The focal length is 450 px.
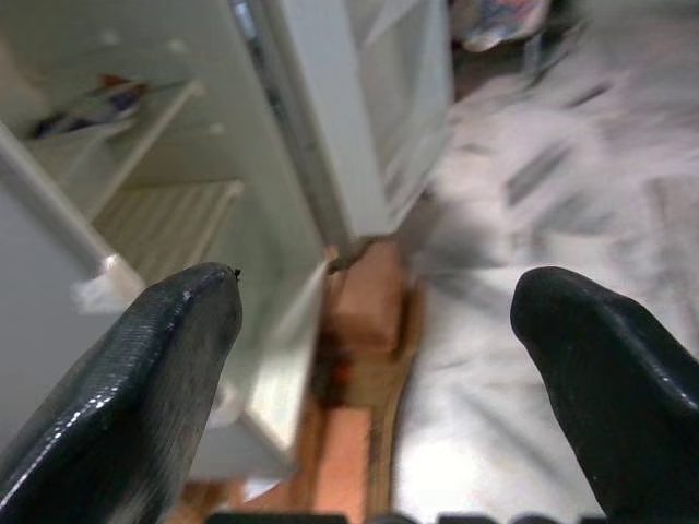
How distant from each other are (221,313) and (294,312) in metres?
0.72

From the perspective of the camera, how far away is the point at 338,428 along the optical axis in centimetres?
82.2

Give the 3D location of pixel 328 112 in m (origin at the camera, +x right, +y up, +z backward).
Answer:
(-0.038, 0.227, -0.683)

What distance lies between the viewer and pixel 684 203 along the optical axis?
1110mm

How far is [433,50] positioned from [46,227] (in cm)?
82.8

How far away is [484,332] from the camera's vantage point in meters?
0.97

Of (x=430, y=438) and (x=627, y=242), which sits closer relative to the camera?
(x=430, y=438)

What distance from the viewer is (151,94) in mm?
607

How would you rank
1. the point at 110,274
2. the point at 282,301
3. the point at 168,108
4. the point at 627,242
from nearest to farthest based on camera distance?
the point at 110,274 < the point at 168,108 < the point at 282,301 < the point at 627,242

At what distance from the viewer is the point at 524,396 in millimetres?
858

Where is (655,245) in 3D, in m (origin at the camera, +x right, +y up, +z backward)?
(0.709, 0.036, -1.036)

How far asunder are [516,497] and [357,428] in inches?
11.43

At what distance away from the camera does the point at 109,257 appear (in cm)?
29.3

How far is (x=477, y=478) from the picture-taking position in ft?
2.55

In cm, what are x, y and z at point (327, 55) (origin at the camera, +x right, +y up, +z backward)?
(-3.6, 29.0, -62.6)

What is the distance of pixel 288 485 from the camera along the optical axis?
2.117ft

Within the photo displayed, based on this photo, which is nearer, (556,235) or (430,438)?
(430,438)

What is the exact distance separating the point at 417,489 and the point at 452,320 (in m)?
0.36

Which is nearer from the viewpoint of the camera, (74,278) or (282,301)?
(74,278)

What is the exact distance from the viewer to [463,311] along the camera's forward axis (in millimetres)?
1012

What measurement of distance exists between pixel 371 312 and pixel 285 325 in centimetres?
16.3

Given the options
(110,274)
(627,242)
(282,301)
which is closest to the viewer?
(110,274)
